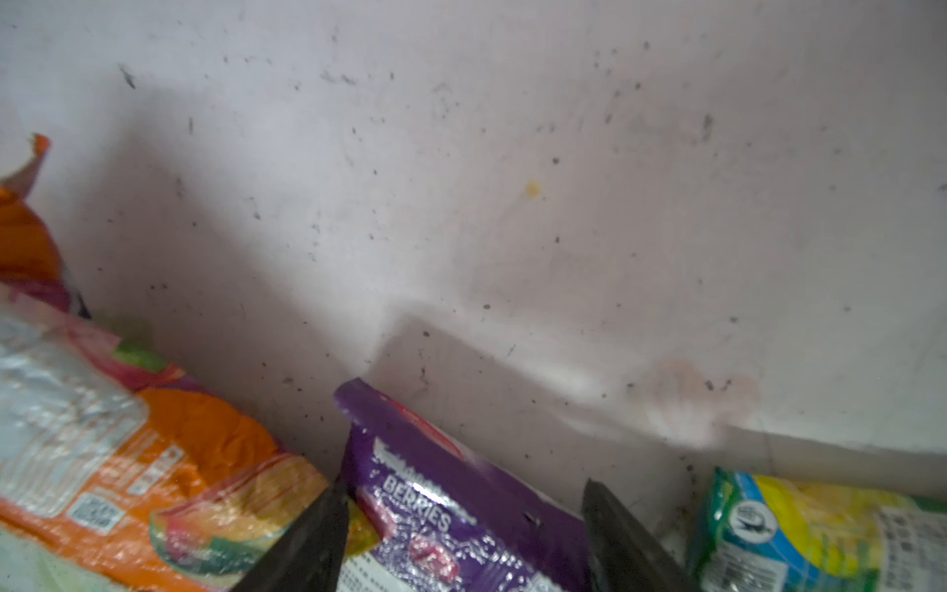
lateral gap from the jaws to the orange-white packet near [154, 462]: 7.9 centimetres to the left.
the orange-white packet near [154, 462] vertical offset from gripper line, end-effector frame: 1.7 centimetres up.
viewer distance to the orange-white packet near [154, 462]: 8.6 centimetres.
